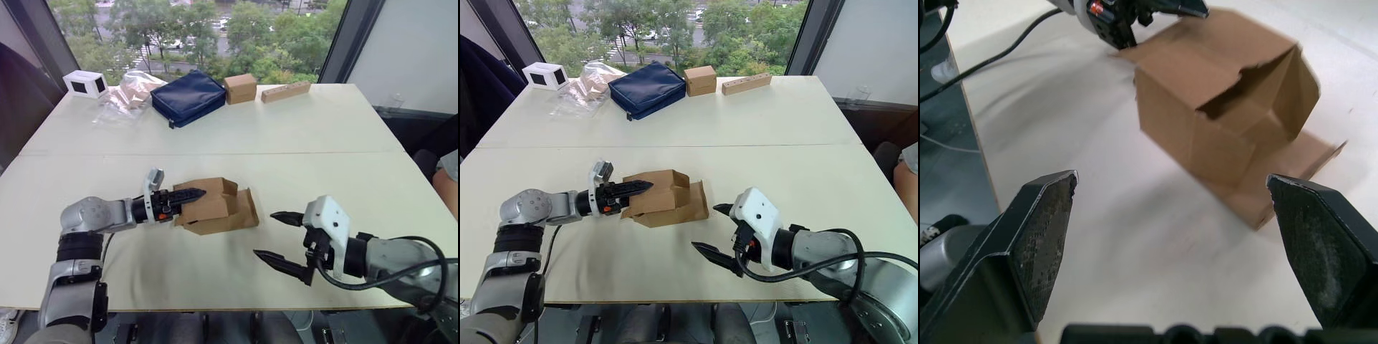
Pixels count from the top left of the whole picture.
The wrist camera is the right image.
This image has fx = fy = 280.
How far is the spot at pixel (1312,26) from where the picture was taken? Somewhere near 0.297 meters.
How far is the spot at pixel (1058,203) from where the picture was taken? Somewhere near 0.085 meters.
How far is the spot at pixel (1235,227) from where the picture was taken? Somewhere near 0.189 meters.
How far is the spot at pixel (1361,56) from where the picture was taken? Somewhere near 0.262 meters.
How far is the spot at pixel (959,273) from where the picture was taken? Somewhere near 0.054 meters.
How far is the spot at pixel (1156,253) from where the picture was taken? Somewhere near 0.184 meters.
